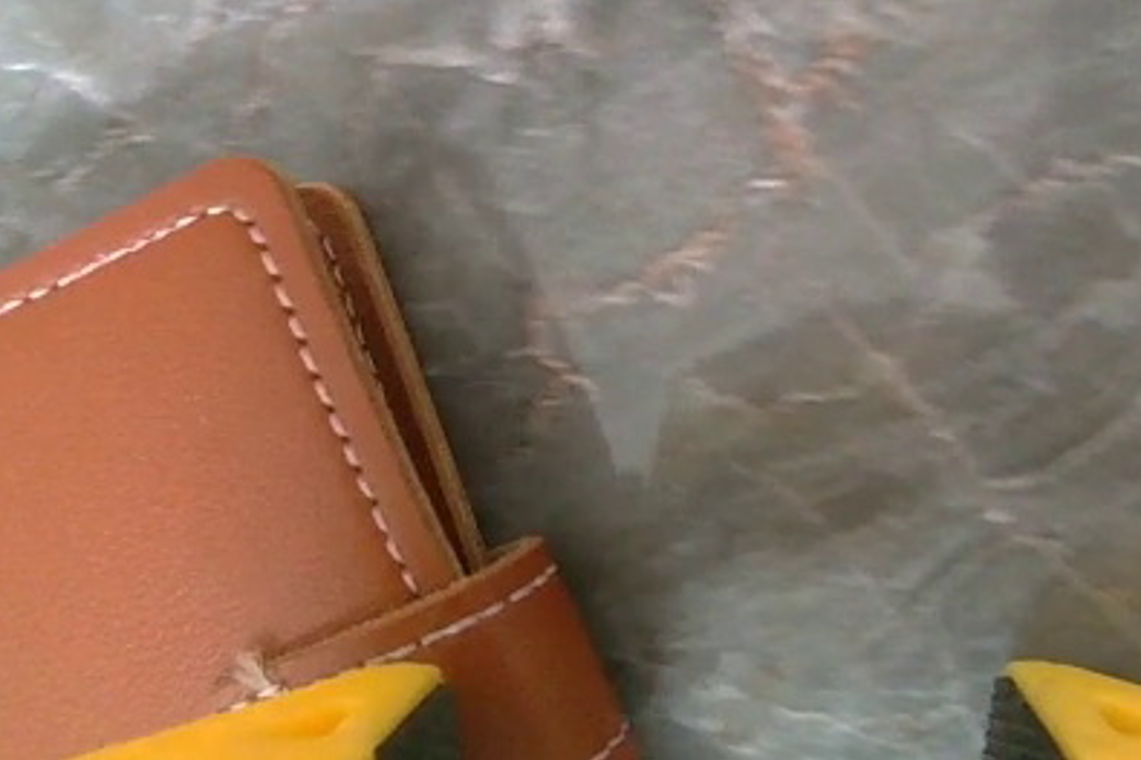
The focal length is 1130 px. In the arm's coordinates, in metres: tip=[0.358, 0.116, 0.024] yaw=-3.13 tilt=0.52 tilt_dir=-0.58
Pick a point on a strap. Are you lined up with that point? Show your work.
Strap: at (475, 660)
Going straight down, the gripper lands at: (765, 662)
Gap right in the picture: about -0.019 m
Gap up in the picture: about 0.003 m
Picture right, in the arm's axes = (cos(yaw), sin(yaw)) = (cos(-3.13), sin(-3.13)) = (-1.000, -0.012)
Picture up, in the arm's axes = (-sin(yaw), cos(yaw)) = (0.012, -1.000)
Move = gap right * picture right + gap up * picture up = -0.019 * (-1.000, -0.012) + 0.003 * (0.012, -1.000) = (0.019, -0.003) m
Target = tip + move = (0.358, 0.116) + (0.019, -0.003) = (0.377, 0.113) m
Distance to move = sqrt(0.019^2 + (-0.003)^2) = 0.019 m
Lined up (within 0.02 m)? 0.019 < 0.02, so yes
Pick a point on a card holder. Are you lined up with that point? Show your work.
Card holder: at (70, 472)
Going straight down, the gripper lands at: (765, 662)
Gap right in the picture: about -0.061 m
Gap up in the picture: about 0.016 m
Picture right, in the arm's axes = (cos(yaw), sin(yaw)) = (cos(-3.13), sin(-3.13)) = (-1.000, -0.012)
Picture up, in the arm's axes = (-sin(yaw), cos(yaw)) = (0.012, -1.000)
Move = gap right * picture right + gap up * picture up = -0.061 * (-1.000, -0.012) + 0.016 * (0.012, -1.000) = (0.061, -0.015) m
Target = tip + move = (0.358, 0.116) + (0.061, -0.015) = (0.419, 0.101) m
Distance to move = sqrt(0.061^2 + (-0.015)^2) = 0.063 m
Lined up (within 0.02 m)? 0.063 >= 0.02, so no
